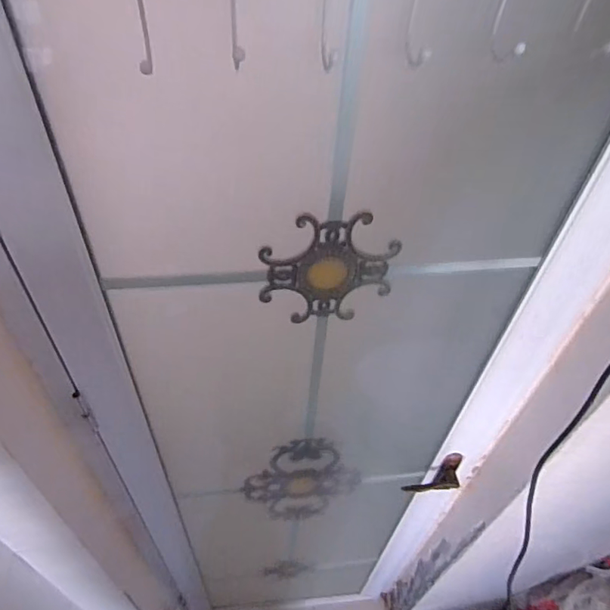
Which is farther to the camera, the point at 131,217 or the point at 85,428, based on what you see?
the point at 85,428

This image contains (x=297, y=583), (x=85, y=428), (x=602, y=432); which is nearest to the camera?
(x=85, y=428)

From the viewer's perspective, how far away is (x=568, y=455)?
1.530 m

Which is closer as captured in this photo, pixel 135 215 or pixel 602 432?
pixel 135 215

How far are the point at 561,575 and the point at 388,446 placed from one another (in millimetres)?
1099

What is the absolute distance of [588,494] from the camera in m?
1.477

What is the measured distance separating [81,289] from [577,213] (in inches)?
22.41

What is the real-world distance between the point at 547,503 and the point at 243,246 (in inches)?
61.40

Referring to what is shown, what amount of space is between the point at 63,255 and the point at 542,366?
74.3 cm

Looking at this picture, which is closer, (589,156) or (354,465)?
(589,156)

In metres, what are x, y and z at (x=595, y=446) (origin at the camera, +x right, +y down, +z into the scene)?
(0.845, 0.421, 1.441)

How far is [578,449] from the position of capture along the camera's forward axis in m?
1.502

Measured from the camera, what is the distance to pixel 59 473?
739mm

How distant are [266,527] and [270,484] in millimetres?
962

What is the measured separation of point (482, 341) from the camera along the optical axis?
29.21 inches

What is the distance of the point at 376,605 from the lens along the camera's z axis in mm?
1719

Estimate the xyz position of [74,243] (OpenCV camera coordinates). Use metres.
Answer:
(-0.246, -0.063, 0.505)

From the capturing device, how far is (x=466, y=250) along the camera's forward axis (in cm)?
62.2

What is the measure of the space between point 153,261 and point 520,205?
1.387 ft

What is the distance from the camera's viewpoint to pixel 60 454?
0.718m

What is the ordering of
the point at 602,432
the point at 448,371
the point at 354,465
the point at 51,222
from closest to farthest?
1. the point at 51,222
2. the point at 448,371
3. the point at 354,465
4. the point at 602,432

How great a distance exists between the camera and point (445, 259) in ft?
2.072

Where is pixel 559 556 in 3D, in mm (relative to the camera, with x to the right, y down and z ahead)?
(822, 824, 1560)
